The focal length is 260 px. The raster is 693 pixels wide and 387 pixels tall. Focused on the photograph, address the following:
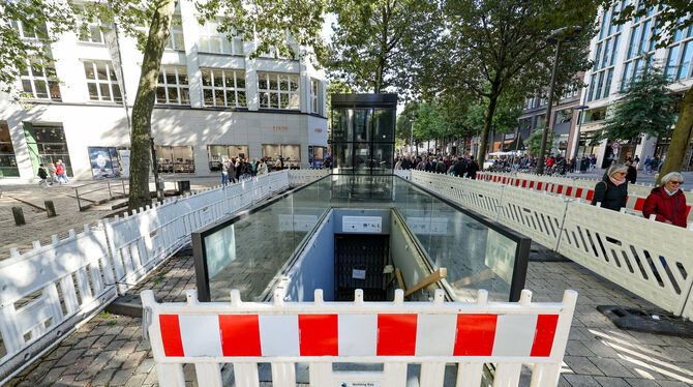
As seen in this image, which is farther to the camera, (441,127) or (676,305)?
(441,127)

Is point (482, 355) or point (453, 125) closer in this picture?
point (482, 355)

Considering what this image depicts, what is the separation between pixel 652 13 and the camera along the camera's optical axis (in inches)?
1000

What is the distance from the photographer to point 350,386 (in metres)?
1.49

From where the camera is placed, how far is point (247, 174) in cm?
1602

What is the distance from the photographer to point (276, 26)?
938cm

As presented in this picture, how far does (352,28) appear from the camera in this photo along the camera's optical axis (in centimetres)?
892

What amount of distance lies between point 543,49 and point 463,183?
8456 mm

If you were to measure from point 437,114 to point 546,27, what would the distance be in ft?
107

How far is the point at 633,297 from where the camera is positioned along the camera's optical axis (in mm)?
3689

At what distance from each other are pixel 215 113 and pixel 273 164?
5665 mm

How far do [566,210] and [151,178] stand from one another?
23716 millimetres

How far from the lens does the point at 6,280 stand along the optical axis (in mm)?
2316

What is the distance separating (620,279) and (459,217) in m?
3.00

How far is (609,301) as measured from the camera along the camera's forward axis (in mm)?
3566

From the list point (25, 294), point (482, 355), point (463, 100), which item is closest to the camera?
point (482, 355)

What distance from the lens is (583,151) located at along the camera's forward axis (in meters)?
30.3

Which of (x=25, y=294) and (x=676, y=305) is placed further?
(x=676, y=305)

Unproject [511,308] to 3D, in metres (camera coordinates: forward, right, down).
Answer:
(1.33, 0.84, 0.59)

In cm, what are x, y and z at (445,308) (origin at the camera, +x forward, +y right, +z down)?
(134, 51, 59)

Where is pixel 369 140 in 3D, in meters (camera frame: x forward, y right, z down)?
(10.50, 0.94, -2.15)

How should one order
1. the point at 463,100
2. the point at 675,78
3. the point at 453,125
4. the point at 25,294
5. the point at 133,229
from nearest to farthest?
the point at 25,294 → the point at 133,229 → the point at 463,100 → the point at 675,78 → the point at 453,125

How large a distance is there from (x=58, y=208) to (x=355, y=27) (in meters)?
12.9
